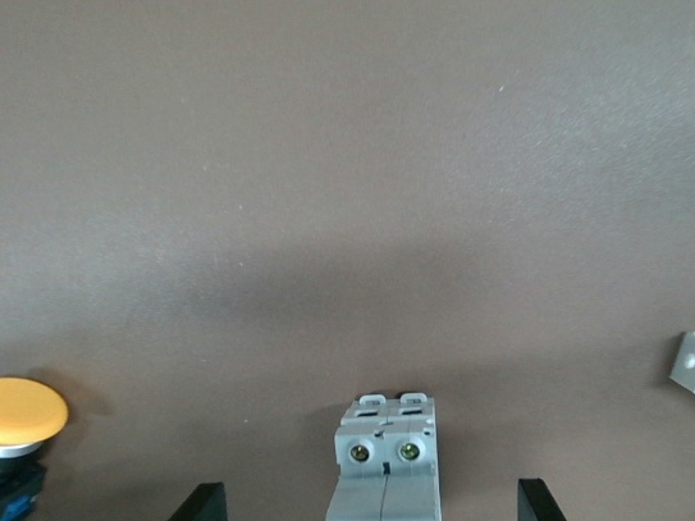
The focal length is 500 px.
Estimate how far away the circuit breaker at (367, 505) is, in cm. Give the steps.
Physical span ≈ 3.6 cm
Edges: (328, 508), (439, 502)
Span in the image = sqrt((439 - 328)^2 + (508 - 502)^2) = 111 px
Depth = focal length * physical span / span in the image = 500 * 3.6 / 111 = 16.2 cm
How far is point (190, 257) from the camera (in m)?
0.208
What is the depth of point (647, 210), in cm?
19.5
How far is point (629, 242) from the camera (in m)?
0.197
